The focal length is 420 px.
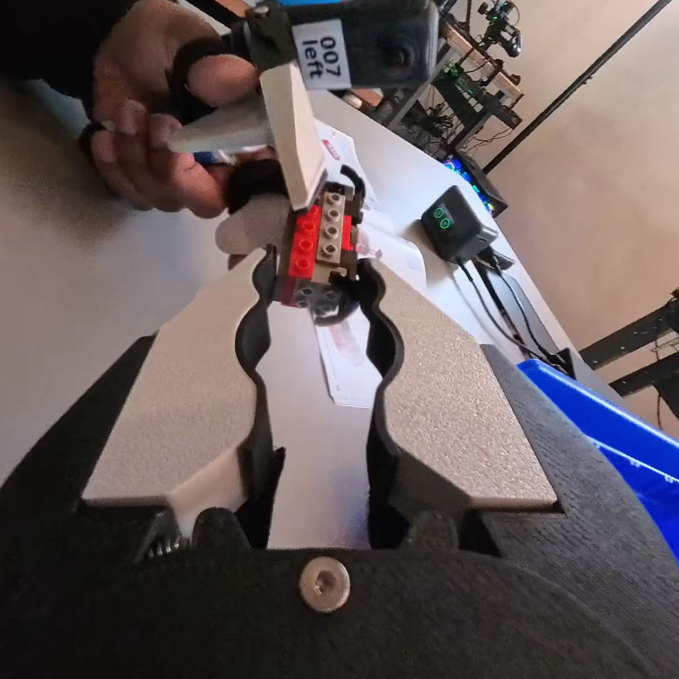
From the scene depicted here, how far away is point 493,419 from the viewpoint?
80 millimetres

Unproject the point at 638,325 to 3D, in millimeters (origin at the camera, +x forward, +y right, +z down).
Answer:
(1492, 1024, -65)

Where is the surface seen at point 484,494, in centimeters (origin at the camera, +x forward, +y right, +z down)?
(6.9, 2.2, 2.3)

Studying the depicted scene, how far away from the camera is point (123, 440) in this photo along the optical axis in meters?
0.072

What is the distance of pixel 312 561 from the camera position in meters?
0.056

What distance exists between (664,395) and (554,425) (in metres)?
2.299

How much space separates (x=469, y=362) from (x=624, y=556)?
0.039 meters

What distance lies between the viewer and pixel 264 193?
8.47 inches

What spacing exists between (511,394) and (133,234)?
8.74 inches

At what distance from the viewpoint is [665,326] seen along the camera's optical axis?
4.694 ft

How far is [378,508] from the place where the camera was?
23.5 centimetres

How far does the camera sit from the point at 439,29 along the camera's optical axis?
2268 millimetres

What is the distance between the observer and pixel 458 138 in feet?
9.477

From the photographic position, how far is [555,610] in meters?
0.054

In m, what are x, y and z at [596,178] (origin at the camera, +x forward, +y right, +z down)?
(2.622, 1.619, -1.035)
